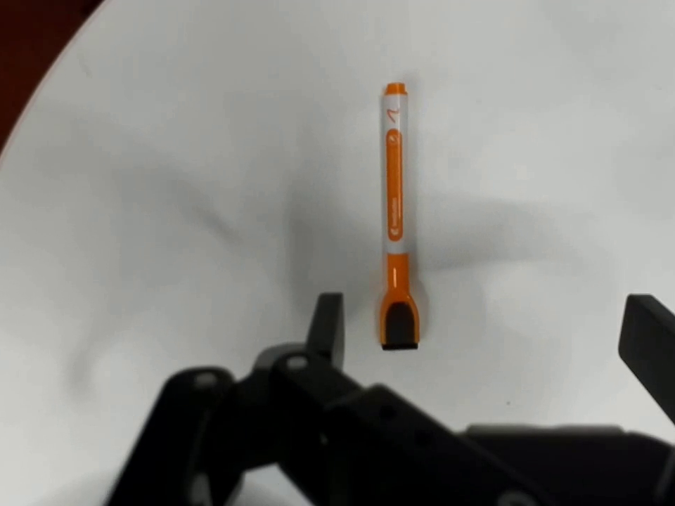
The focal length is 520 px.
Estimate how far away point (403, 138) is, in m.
0.225
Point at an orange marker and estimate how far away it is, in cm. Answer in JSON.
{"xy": [397, 306], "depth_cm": 23.6}
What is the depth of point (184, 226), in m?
0.235
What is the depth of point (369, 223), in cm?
23.8
